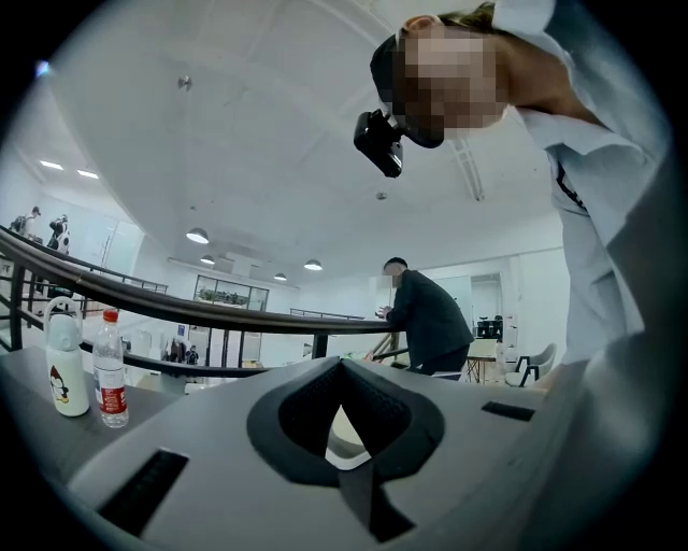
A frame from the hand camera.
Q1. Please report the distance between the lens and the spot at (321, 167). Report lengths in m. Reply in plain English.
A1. Estimated at 2.7 metres.

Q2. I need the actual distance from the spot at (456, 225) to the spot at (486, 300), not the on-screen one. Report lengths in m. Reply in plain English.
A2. Looks like 3.8 metres.

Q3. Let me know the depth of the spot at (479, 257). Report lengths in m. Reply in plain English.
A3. It's roughly 2.5 metres from the lens.

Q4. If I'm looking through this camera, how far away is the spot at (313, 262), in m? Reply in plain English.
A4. 4.3 metres from the camera.

